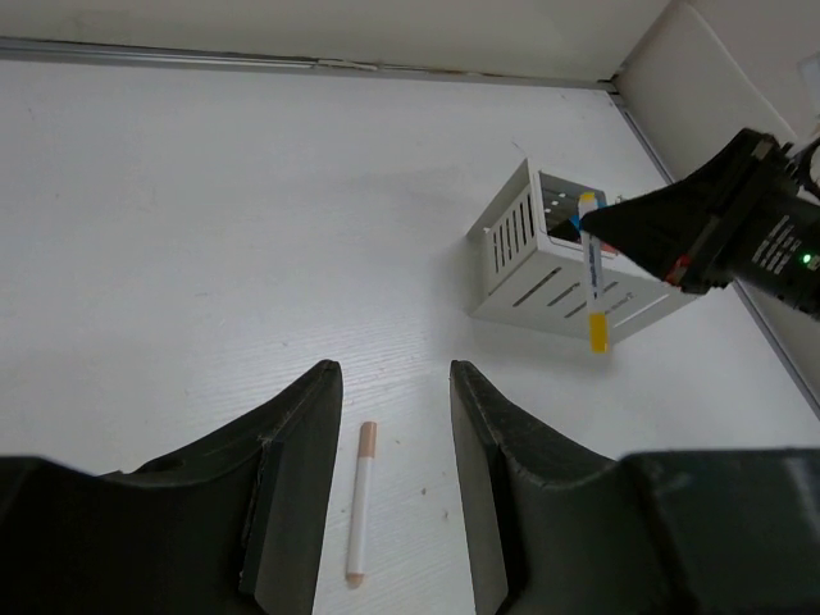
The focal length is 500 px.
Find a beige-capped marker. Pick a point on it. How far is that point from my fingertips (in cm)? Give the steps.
Where the fingertips would meet: pixel (393, 369), depth ≈ 14.9 cm
Beige-capped marker: pixel (368, 428), depth ≈ 42.3 cm
Ahead = object depth - fingertip depth = 42.3 - 14.9 = 27.4 cm
Right of the fingertips ≈ -3.2 cm
Down from the fingertips ≈ 8.0 cm
Straight-line distance = √(ahead² + right² + down²) = √(27.4² + (-3.2)² + 8.0²) = 28.7 cm
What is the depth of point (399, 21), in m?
0.635
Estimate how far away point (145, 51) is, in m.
0.536
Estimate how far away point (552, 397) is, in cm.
51.1
